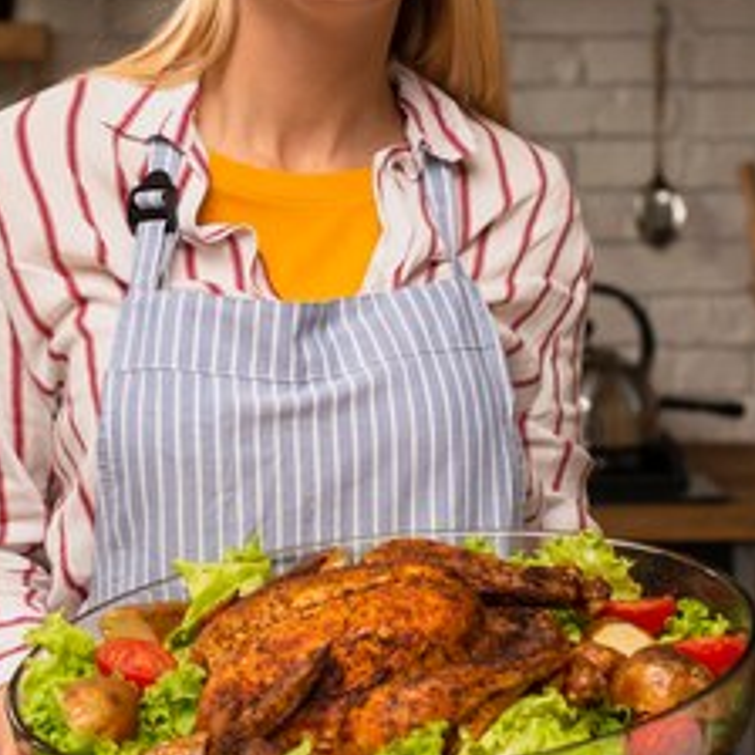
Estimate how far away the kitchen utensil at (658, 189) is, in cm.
449.6
